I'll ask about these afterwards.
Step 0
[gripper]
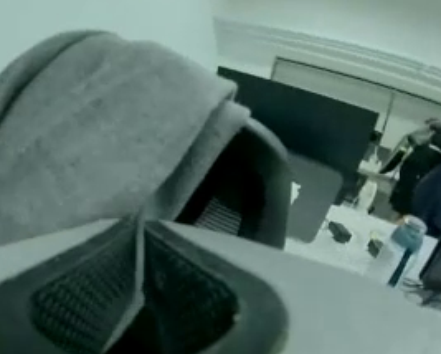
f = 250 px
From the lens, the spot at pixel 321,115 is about 96.4 cm away.
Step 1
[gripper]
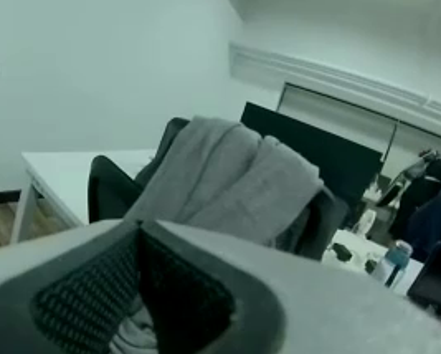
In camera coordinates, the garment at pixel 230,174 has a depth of 31.4 cm.
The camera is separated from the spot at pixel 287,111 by 424.8 cm.
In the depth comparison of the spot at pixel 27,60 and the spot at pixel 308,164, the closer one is the spot at pixel 308,164.
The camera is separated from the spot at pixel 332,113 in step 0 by 95.0 cm.
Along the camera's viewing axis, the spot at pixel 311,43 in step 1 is 362.0 cm out.
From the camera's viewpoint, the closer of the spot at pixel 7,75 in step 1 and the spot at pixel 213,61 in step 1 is the spot at pixel 7,75 in step 1.
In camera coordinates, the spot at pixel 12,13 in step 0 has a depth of 89.5 cm.
